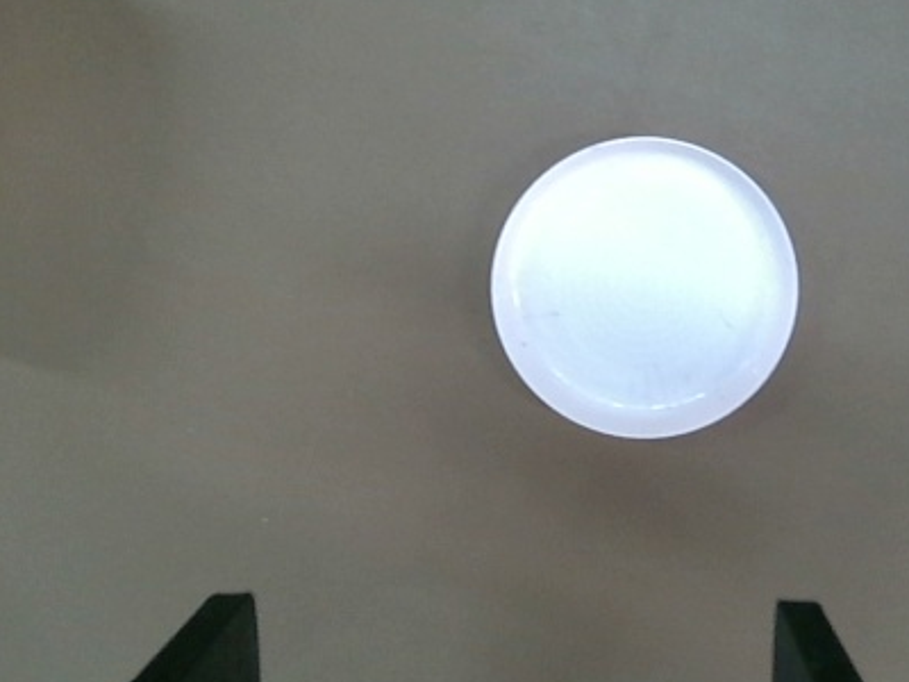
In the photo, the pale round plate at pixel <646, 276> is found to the right of the gripper.
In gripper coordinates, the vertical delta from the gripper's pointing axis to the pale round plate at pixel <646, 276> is 30 mm up.
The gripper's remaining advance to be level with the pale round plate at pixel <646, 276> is 390 mm.
